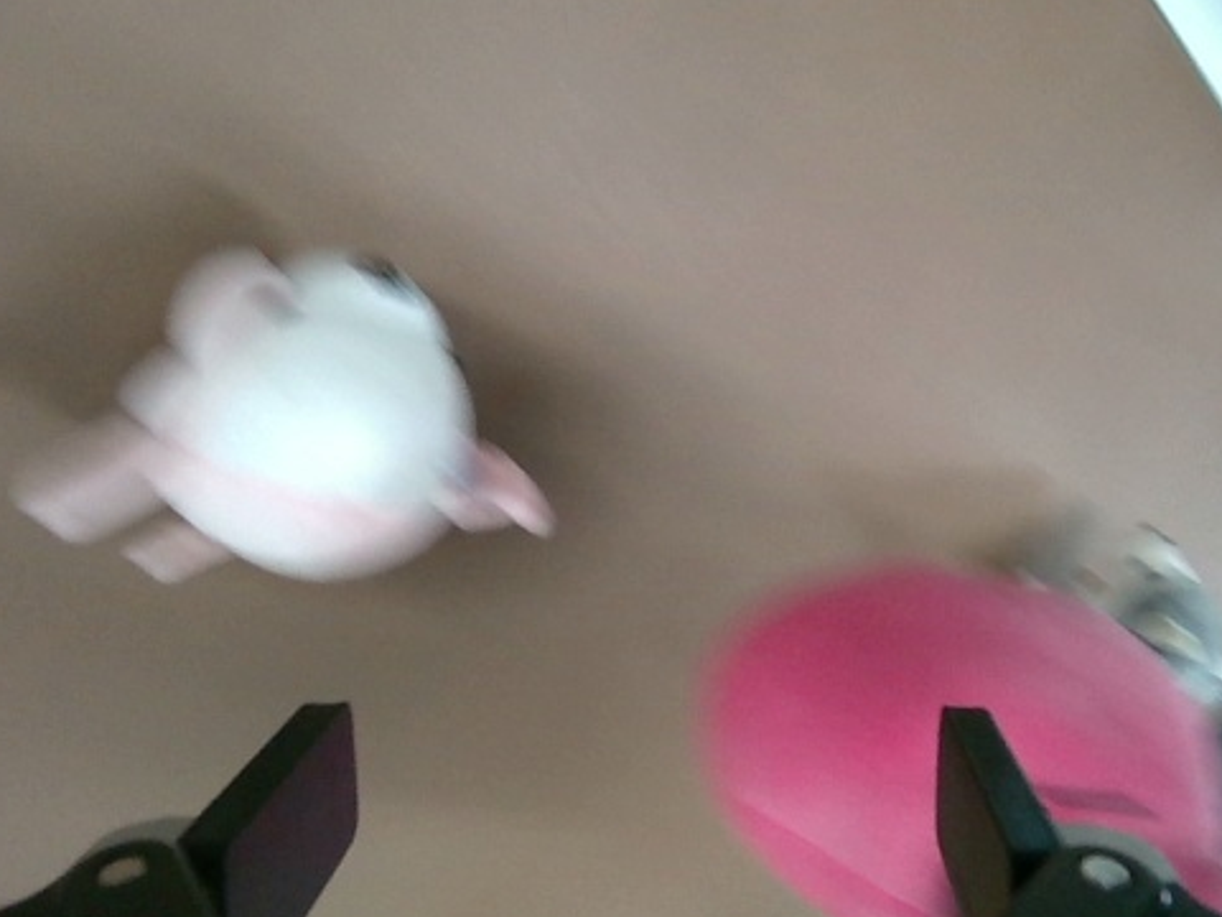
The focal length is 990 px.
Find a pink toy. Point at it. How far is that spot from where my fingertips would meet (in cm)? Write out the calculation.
Where the fingertips would meet: pixel (646, 763), depth ≈ 16.4 cm
Pink toy: pixel (301, 429), depth ≈ 31.3 cm
Ahead = object depth − fingertip depth = 31.3 − 16.4 = 14.9 cm
Right of the fingertips ≈ -11.9 cm
Down from the fingertips ≈ -5.0 cm
Distance = √(ahead² + right² + down²) = √(14.9² + (-11.9)² + (-5.0)²) = 19.7 cm
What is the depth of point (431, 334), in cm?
34.6
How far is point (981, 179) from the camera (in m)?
0.636
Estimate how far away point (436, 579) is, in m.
0.537
